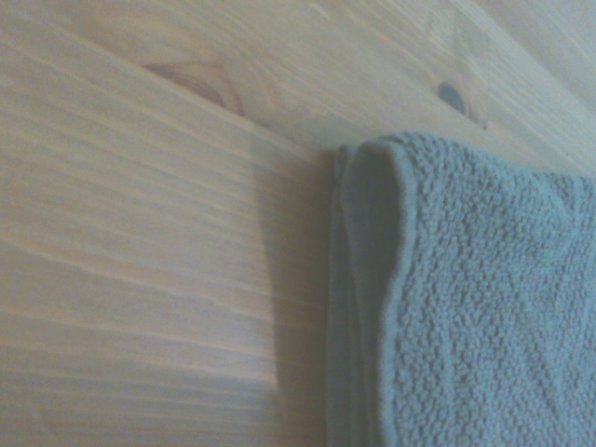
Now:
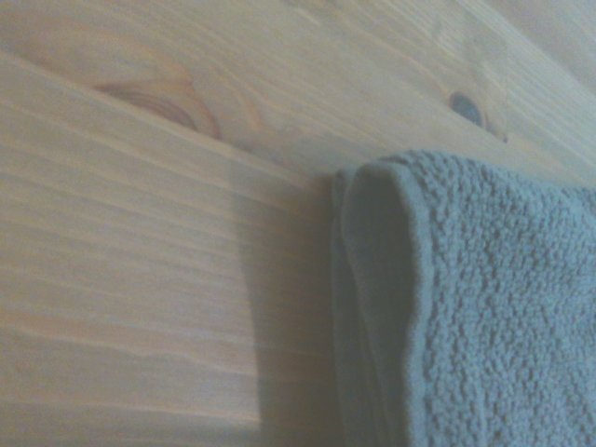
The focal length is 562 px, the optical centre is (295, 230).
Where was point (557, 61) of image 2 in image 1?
[535, 58]
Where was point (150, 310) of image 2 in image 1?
[184, 258]
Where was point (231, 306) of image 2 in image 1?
[248, 259]
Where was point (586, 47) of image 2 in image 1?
[562, 45]
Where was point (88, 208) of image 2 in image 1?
[138, 169]
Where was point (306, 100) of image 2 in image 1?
[316, 84]
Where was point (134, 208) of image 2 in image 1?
[173, 171]
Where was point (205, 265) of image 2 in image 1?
[228, 224]
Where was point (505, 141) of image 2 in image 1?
[484, 128]
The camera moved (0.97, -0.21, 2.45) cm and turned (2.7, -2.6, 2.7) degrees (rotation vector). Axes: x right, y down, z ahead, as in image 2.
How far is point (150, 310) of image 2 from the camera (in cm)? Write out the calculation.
In image 1: (184, 258)
Lens distortion: small
With the camera's turn undone = (184, 258) rotated by (-2.7, 2.6, -2.7) degrees = (212, 289)
Shift in x = 212 - 150 = 62 px
Pixels from centre = 212 - 295 = -83 px
Depth = (focal length * move right - pixels from centre * move ahead) / shift = (562 * 0.97 - (-83) * 2.45) / 62 = (545.14 - (-203.35)) / 62 = 748.49 / 62 = 12.1 cm
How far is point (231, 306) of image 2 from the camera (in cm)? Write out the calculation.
In image 1: (248, 259)
Lens distortion: small
With the camera's turn undone = (248, 259) rotated by (-2.7, 2.6, -2.7) degrees = (276, 287)
Shift in x = 276 - 231 = 45 px
Pixels from centre = 276 - 295 = -19 px
Depth = (focal length * move right - pixels from centre * move ahead) / shift = (562 * 0.97 - (-19) * 2.45) / 45 = (545.14 - (-46.55)) / 45 = 591.69 / 45 = 13.1 cm
